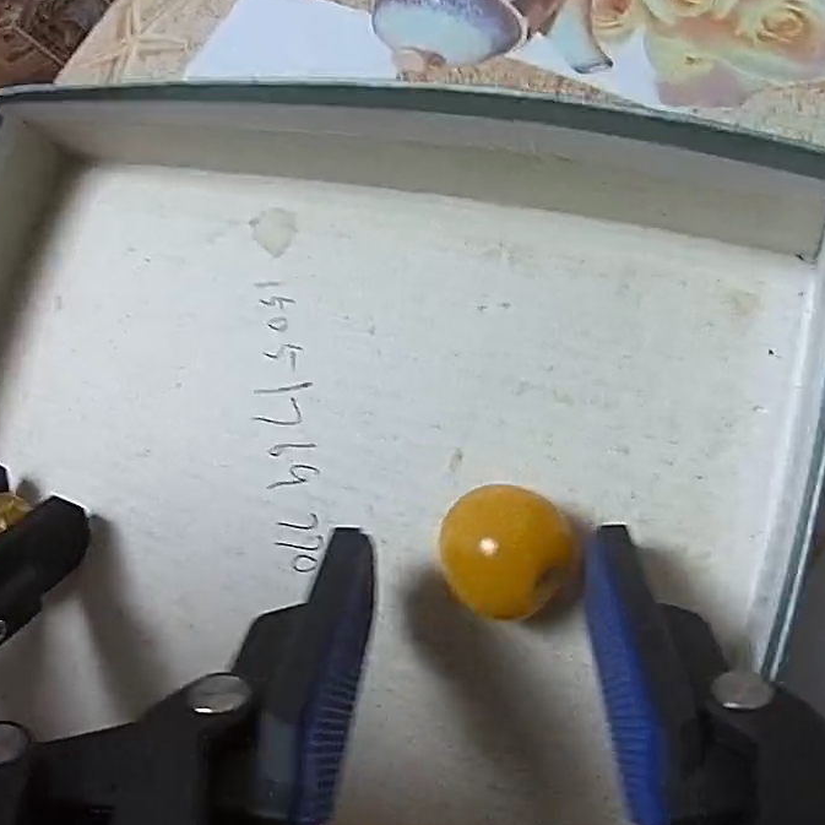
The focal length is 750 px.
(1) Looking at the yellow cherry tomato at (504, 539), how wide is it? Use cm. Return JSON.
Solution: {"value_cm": 2.2}
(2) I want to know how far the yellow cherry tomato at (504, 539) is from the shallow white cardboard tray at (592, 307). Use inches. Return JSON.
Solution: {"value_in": 1.9}
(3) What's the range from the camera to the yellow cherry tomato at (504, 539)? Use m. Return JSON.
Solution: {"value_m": 0.116}
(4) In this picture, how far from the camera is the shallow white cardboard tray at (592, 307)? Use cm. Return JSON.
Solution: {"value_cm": 14.2}
